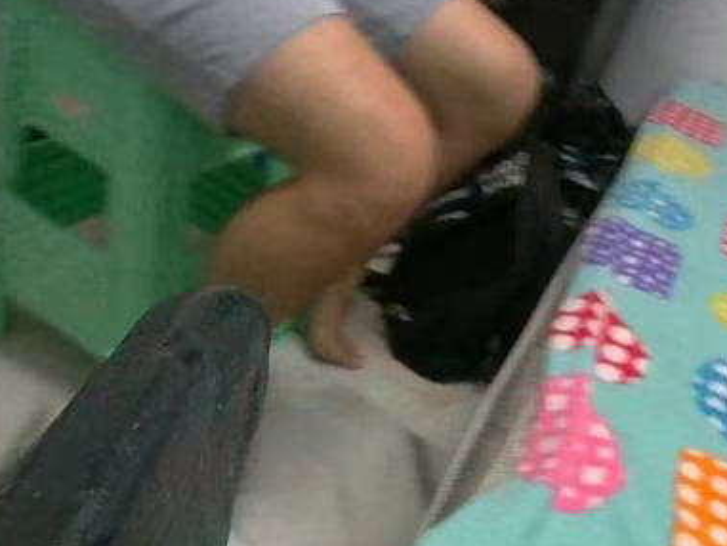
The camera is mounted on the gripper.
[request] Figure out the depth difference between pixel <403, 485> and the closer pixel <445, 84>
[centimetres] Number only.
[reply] 15.4
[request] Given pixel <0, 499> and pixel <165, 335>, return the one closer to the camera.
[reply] pixel <0, 499>
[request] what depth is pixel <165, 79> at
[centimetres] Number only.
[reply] 70.6
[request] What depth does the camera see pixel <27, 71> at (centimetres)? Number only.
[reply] 87.8
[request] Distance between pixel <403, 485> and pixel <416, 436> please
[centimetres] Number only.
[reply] 9.6
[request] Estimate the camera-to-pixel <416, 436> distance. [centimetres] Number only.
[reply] 111.0
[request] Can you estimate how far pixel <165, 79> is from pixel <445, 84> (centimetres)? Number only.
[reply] 31.9
